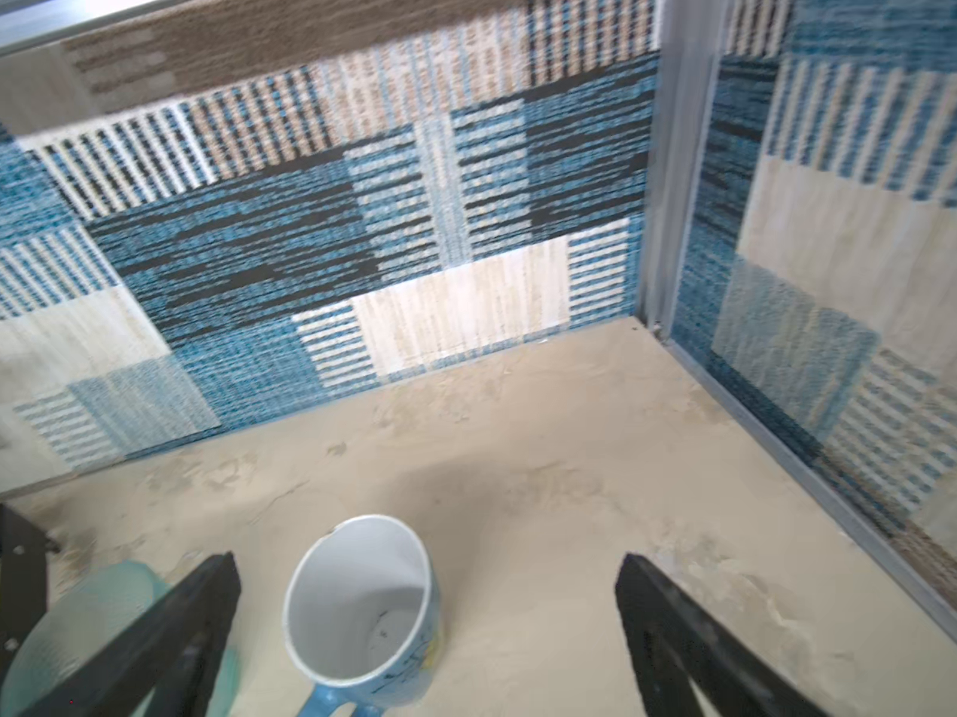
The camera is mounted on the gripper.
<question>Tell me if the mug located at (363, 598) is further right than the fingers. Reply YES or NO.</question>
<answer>NO</answer>
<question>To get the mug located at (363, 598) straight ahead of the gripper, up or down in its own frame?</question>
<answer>down</answer>
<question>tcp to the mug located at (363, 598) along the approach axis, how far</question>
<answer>11.9 cm</answer>
